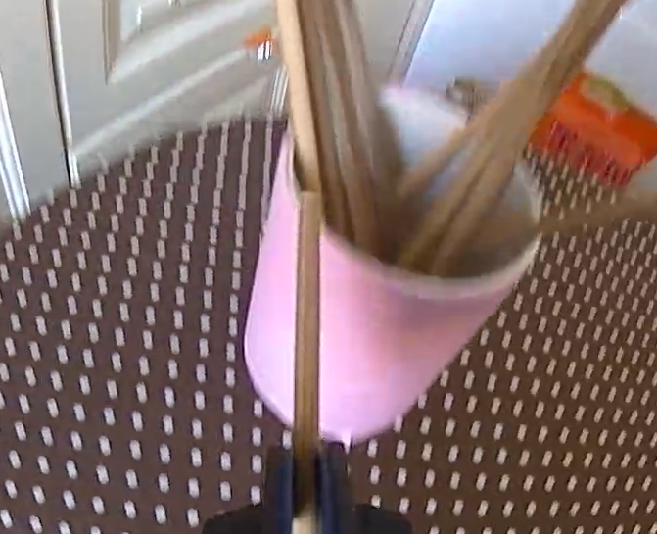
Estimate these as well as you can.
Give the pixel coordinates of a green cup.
I'd need a view that shows the green cup, and this one doesn't.
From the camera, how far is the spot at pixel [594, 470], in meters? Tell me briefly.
Looks like 0.270 meters.
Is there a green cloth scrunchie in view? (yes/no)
No.
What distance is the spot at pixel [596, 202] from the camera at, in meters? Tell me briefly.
Maybe 0.385 meters.
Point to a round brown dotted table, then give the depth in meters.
[59, 400], 0.237 meters
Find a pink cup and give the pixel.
[372, 313]
